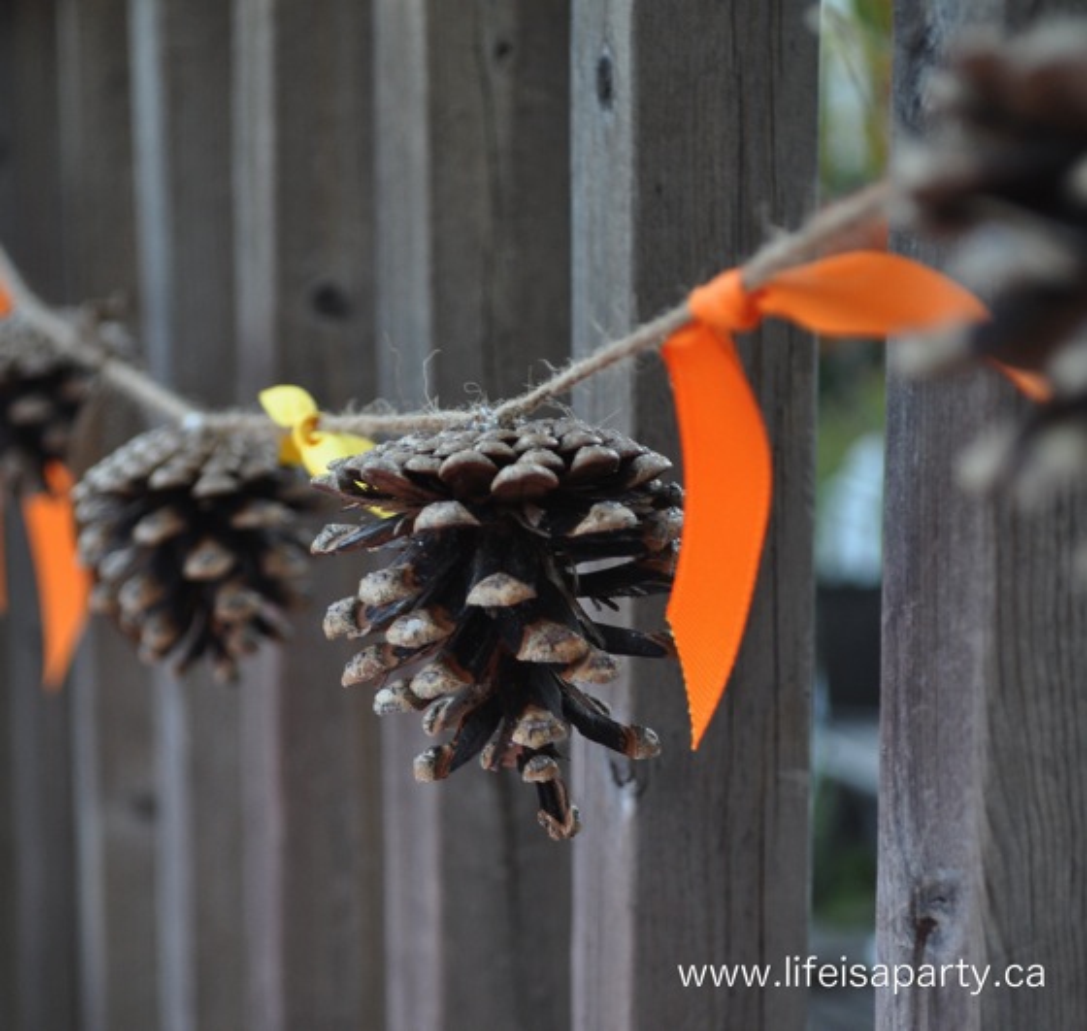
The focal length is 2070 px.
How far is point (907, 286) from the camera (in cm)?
31.6
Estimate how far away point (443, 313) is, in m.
0.503
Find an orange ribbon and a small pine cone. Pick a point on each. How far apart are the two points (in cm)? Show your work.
Orange ribbon: pixel (746, 441), depth ≈ 34.7 cm
Small pine cone: pixel (503, 591), depth ≈ 34.5 cm
Offset across the image ≈ 4.8 cm
Depth offset = 34.7 - 34.5 = 0.2 cm
Total distance = sqrt(offset across the image^2 + depth offset^2) = sqrt(4.8^2 + 0.2^2) = 4.8 cm
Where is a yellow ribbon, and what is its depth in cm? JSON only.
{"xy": [307, 430], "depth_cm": 44.0}
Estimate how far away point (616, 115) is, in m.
0.419
